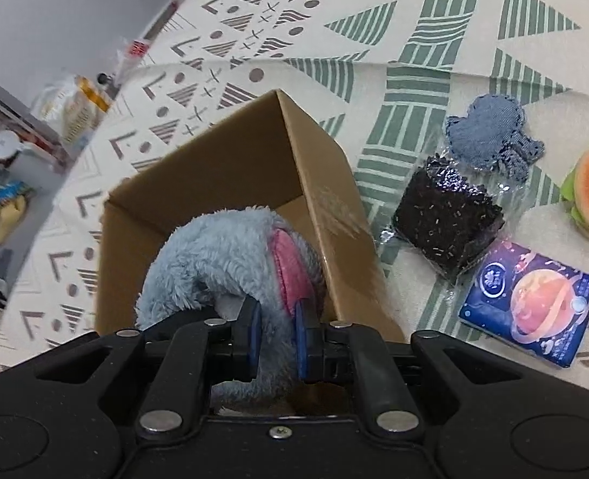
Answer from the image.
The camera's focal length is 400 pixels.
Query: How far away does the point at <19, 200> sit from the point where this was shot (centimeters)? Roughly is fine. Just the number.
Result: 134
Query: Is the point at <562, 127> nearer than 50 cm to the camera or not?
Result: yes
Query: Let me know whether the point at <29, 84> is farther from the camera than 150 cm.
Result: no
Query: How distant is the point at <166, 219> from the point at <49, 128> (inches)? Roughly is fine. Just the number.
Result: 43
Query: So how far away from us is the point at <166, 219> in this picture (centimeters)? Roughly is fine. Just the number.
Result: 29
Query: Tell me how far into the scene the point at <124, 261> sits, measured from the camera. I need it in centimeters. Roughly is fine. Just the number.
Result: 26
